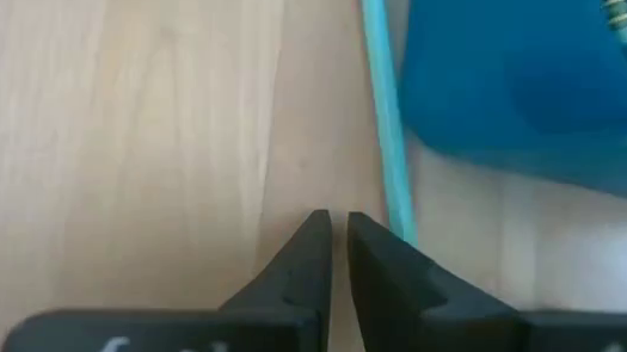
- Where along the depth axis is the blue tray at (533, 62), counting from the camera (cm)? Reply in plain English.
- Looking through the camera, the blue tray at (533, 62) is about 7.6 centimeters away.
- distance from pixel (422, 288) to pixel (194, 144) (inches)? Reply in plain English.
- Measured in 3D, the distance from pixel (422, 288) to pixel (194, 144) is 2.4 inches.
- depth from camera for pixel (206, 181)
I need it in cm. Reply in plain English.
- Pixel (206, 181) has a depth from the camera of 9.4 centimeters.
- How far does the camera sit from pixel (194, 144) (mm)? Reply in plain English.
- Pixel (194, 144) sits 94 millimeters from the camera.
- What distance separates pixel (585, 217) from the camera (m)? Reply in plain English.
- Measured from the camera, pixel (585, 217) is 0.134 meters away.
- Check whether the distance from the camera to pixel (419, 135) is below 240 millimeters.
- yes
